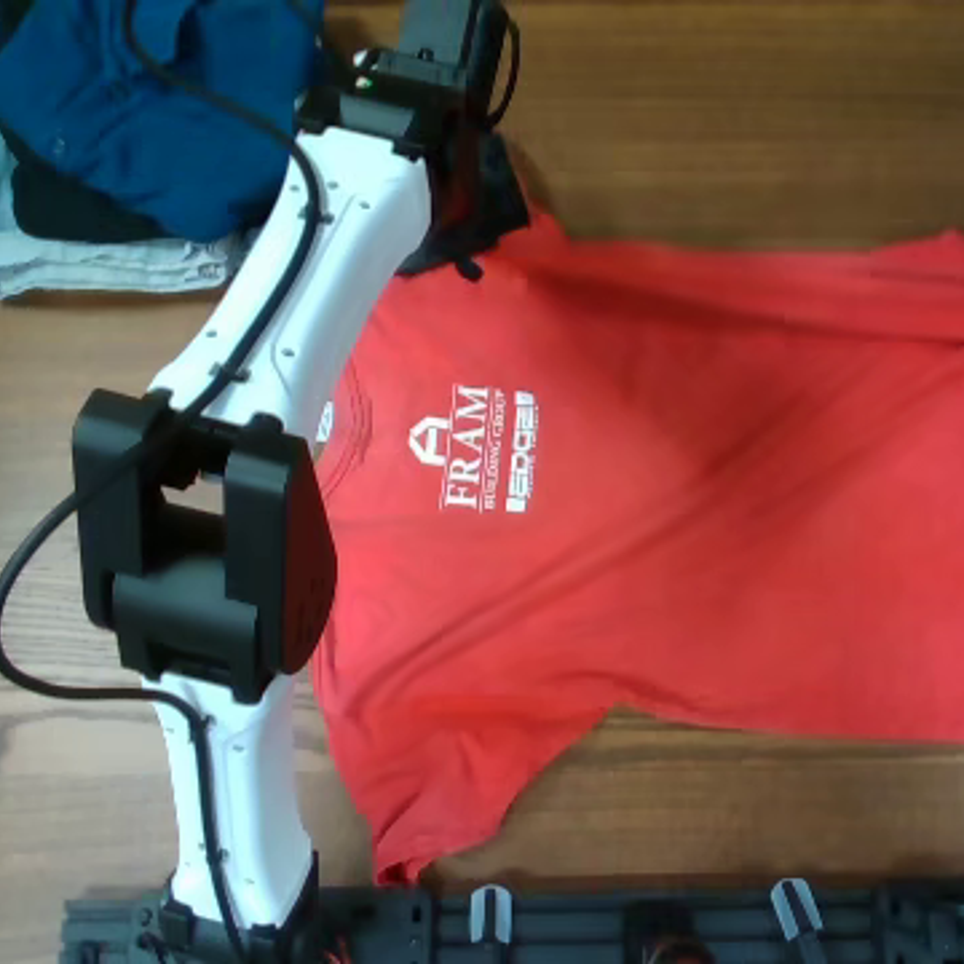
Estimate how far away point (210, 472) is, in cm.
53.0
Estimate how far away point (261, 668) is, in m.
0.534
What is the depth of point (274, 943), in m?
0.664
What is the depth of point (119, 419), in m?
0.488
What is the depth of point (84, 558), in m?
0.514
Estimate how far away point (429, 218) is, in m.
0.628
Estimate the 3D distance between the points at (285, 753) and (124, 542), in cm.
17.7
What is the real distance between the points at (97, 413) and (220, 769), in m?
0.193
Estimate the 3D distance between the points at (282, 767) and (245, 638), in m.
0.143
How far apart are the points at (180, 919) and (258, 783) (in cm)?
12.8
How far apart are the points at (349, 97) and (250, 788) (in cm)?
34.3
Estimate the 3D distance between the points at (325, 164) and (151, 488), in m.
0.171
